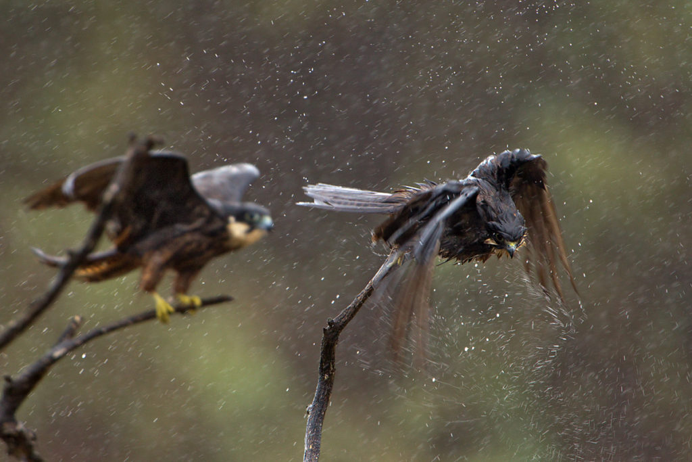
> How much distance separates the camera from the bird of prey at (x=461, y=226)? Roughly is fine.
approximately 5ft
